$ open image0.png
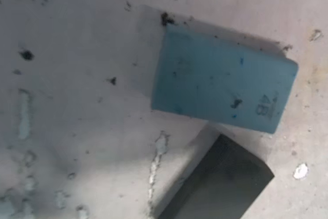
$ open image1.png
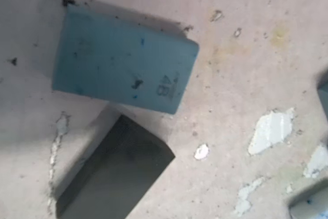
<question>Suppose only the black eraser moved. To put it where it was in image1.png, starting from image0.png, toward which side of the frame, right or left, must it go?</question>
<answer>left</answer>
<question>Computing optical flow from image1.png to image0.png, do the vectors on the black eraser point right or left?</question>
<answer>right</answer>
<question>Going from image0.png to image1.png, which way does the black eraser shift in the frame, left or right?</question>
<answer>left</answer>
